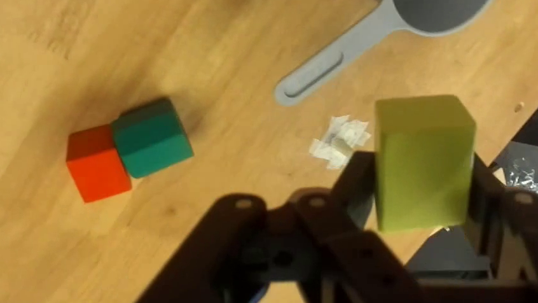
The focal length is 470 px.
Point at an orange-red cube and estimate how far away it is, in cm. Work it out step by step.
Position in the image: (99, 165)
Opposite edges: (82, 131), (108, 197)
Size in the image = √((108 − 82)² + (197 − 131)²) = 71 px
Real size ≈ 4.4 cm
Distance from the camera = focal length × real size / size in the image = 470 × 4.4 / 71 = 29.1 cm
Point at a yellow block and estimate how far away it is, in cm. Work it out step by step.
Position in the image: (424, 172)
Opposite edges: (425, 96), (427, 229)
Size in the image = √((427 − 425)² + (229 − 96)²) = 133 px
Real size ≈ 4.2 cm
Distance from the camera = focal length × real size / size in the image = 470 × 4.2 / 133 = 14.8 cm
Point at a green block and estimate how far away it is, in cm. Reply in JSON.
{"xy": [151, 139], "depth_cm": 27.8}
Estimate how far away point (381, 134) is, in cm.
13.5
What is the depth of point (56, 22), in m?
0.258
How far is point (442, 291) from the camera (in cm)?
9.3
